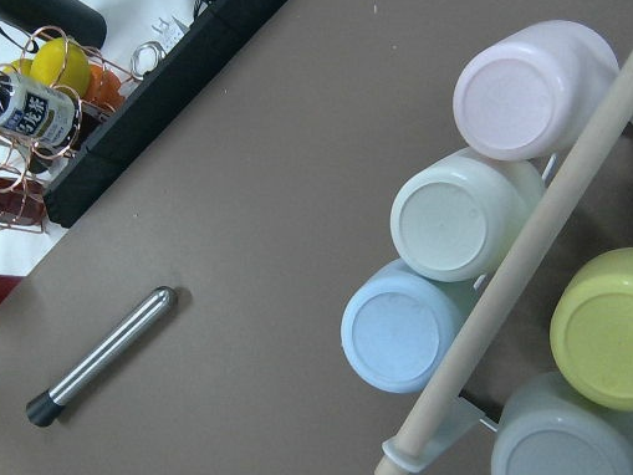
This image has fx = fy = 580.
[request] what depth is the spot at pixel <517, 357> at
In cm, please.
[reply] 41.2cm
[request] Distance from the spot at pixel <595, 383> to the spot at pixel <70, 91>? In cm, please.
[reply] 62.6cm
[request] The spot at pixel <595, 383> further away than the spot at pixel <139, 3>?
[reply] no
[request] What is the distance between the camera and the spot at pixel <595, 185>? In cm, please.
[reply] 40.5cm
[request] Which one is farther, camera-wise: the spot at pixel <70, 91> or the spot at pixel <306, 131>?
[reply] the spot at pixel <70, 91>
